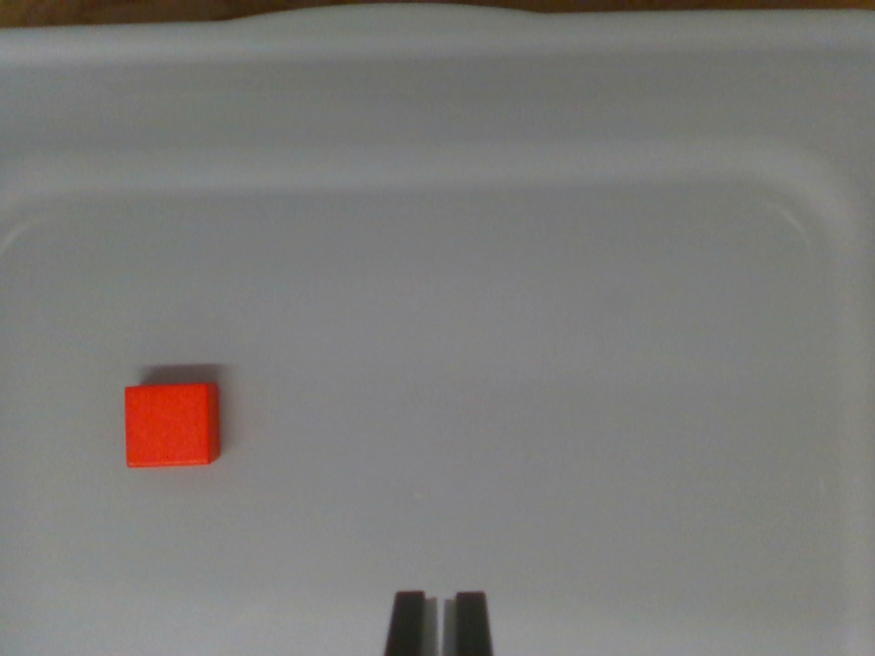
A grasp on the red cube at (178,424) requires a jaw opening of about 5cm.
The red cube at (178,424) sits 45cm from the camera.
